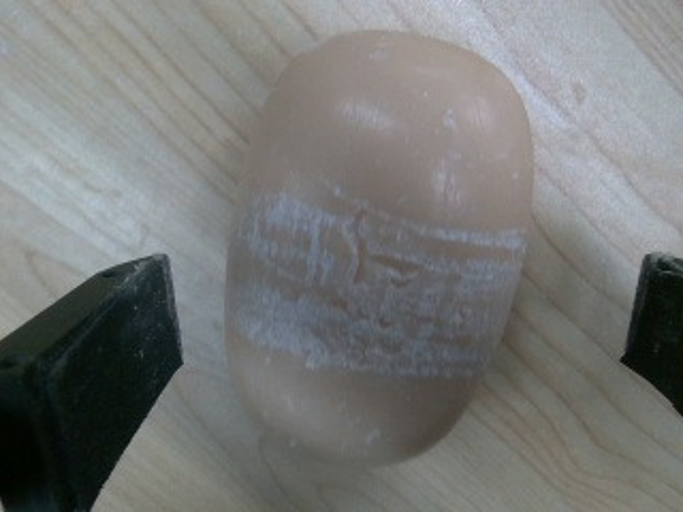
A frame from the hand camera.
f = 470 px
Input: Estimate the camera's range to the point at column 212, row 457. In centimetres, please. Number only.
Output: 13.2
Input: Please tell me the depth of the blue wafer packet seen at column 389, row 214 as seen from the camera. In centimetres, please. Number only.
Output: Not found
Input: Give a pixel on a peach oval soap bar, and its distance along the optical axis in centimetres.
Output: column 385, row 244, 7.2 cm
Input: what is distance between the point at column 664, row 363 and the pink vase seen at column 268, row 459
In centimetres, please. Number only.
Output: Pink vase not found
Input: Distance from the point at column 496, row 240 to the point at column 656, row 26? In centimetres, please. Number only.
Output: 6.1
